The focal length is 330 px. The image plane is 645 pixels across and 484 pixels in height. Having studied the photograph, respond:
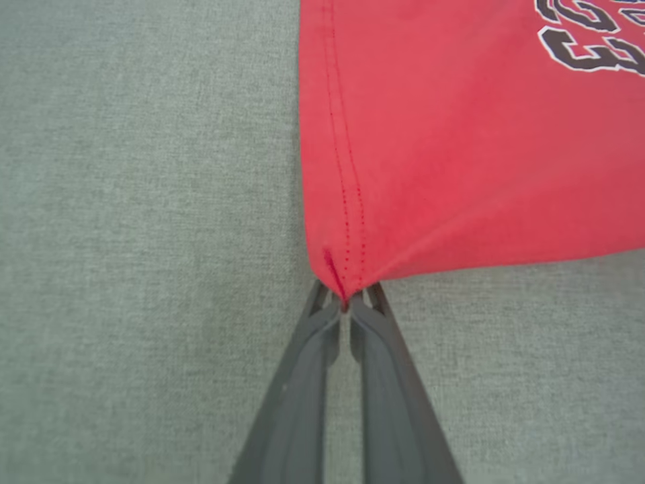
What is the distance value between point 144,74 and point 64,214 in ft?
0.230

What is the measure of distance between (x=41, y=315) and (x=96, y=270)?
2.3 cm

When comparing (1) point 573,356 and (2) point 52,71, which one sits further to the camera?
(2) point 52,71

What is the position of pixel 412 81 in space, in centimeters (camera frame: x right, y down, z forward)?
(4.1, -7.3, 14.5)

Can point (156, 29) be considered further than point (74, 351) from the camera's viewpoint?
Yes

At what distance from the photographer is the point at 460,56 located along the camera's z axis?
0.494 ft

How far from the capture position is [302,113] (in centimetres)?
13.9

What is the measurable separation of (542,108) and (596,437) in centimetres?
14.0

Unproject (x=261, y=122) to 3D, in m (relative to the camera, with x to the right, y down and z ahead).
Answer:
(-0.026, -0.051, 0.140)

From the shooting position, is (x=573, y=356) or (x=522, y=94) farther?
(x=522, y=94)

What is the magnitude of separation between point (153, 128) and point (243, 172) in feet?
0.142

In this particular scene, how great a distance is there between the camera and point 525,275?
12.8 centimetres

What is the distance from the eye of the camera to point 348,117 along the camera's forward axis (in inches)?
5.41

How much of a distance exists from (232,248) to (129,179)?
0.050 meters

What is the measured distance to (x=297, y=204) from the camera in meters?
0.128

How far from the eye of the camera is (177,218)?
12.6cm

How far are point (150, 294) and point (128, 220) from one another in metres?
0.029

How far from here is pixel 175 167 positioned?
0.132m

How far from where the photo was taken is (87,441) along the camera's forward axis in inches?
4.21

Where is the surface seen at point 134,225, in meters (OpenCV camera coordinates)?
(-0.070, -0.006, 0.125)

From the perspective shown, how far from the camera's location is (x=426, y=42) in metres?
0.155
